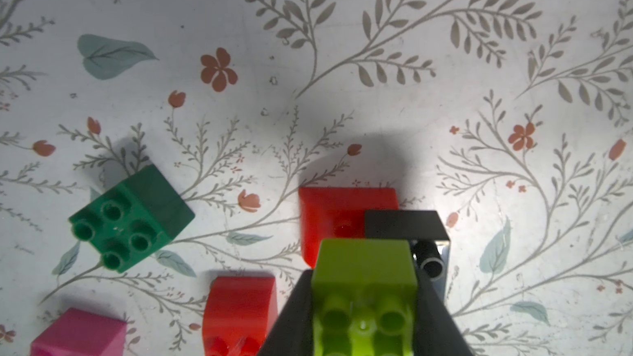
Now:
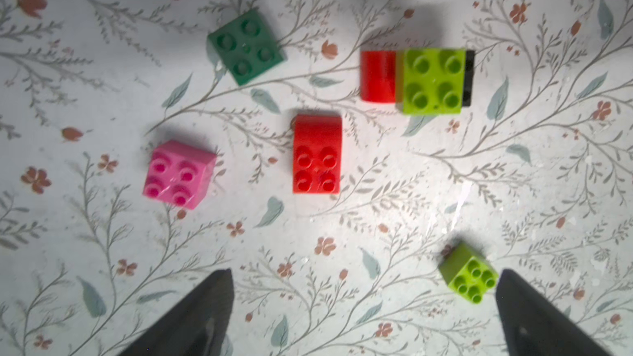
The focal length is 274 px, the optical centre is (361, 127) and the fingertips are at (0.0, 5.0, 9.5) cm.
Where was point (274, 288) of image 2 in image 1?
out of view
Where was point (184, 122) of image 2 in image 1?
[81, 289]
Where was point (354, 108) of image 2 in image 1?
[290, 267]
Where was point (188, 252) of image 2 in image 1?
out of view
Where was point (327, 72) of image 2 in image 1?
[249, 227]
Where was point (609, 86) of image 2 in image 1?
out of view
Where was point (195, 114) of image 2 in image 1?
[93, 280]
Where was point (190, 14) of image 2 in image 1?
[64, 171]
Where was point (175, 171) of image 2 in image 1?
out of view
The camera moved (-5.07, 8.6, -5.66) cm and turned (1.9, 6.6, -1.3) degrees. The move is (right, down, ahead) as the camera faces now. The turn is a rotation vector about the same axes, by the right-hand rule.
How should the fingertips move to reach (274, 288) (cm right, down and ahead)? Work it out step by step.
Same point in image 1: out of view, so can't triangulate
Estimated depth ≈ 21.7 cm
Right of the camera ≈ -6.9 cm
Down from the camera ≈ 11.9 cm
Offset = (right, down, depth) − fingertips = (-6.9, 11.9, 21.7) − (0.0, 5.0, 9.5) = (-6.9, 6.9, 12.2) cm
Would the fingertips close on that exact spot? no
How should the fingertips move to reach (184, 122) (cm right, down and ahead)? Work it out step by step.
Same point in image 1: (81, 289)
Lens distortion: small
With the camera's turn undone = (81, 289) rotated by (-1.9, -6.6, 1.3) degrees = (-5, 318)
Disparity in y = 318 − 122 = 196 px
Pixels from centre = 318 − 127 = 191 px
Depth = (focal length × move down − pixels from centre × move ahead) ÷ disparity = (274 × 8.6 − 191 × (-5.66)) ÷ 196 = (2356.4 − (-1081.06)) ÷ 196 = 3437.46 ÷ 196 = 17.5 cm
Right of the camera = (x − centre x) × depth ÷ focal length = (184 − 361) × 17.5 ÷ 274 = -11.3 cm
Down from the camera = (y − centre y) × depth ÷ focal length = (122 − 127) × 17.5 ÷ 274 = -0.3 cm
Offset = (right, down, depth) − fingertips = (-11.3, -0.3, 17.5) − (0.0, 5.0, 9.5) = (-11.3, -5.3, 8.0) cm
Would the fingertips close on that exact spot? no
